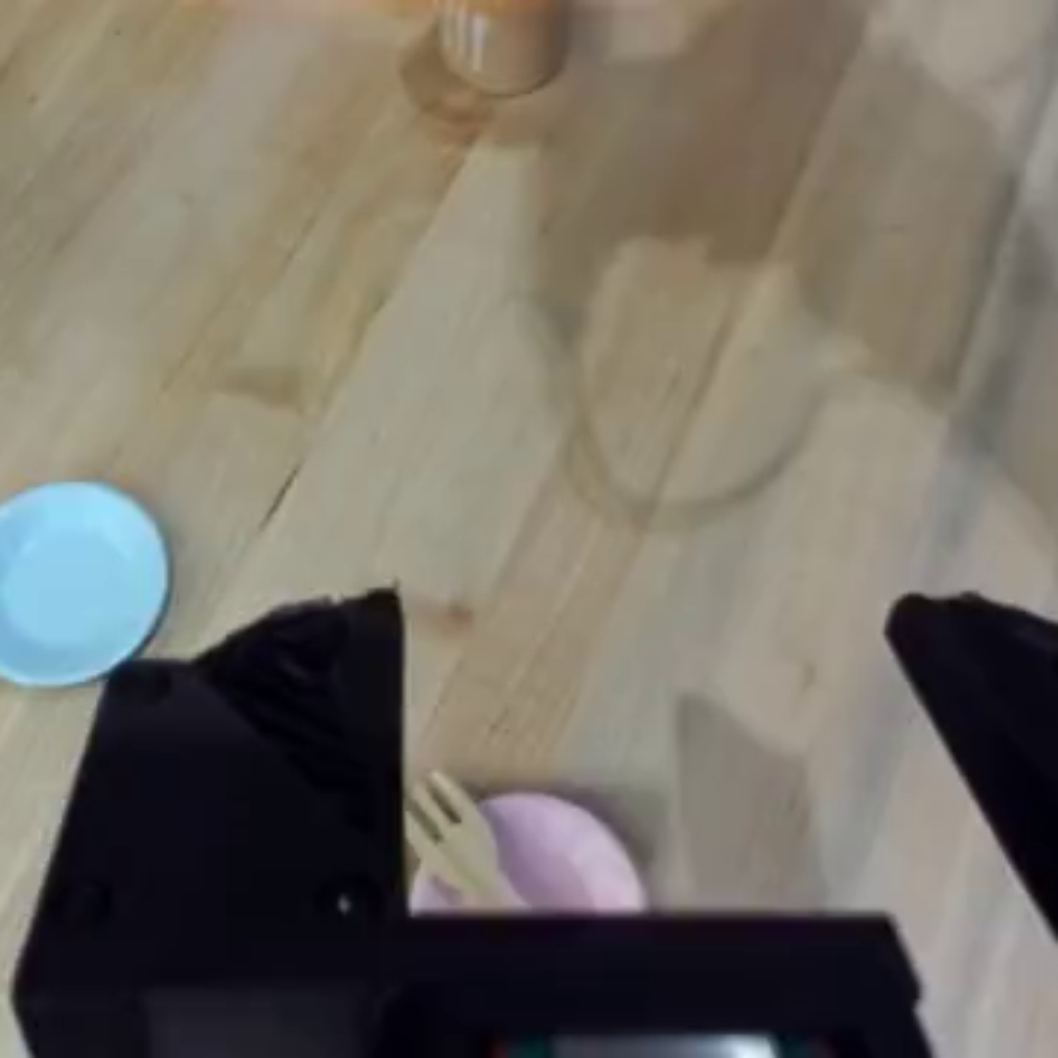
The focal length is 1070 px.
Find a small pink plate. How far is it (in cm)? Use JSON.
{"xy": [568, 865], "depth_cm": 36.8}
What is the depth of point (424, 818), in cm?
37.2
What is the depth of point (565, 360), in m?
0.441
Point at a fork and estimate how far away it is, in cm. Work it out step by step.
Pixel: (451, 833)
Endpoints: (429, 868), (492, 829)
Size in the image = sqrt((492 - 429)^2 + (868 - 829)^2) = 74 px
Actual size: about 2.5 cm
Distance = focal length * actual size / size in the image = 1070 * 2.5 / 74 = 36.1 cm
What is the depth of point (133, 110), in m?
0.485
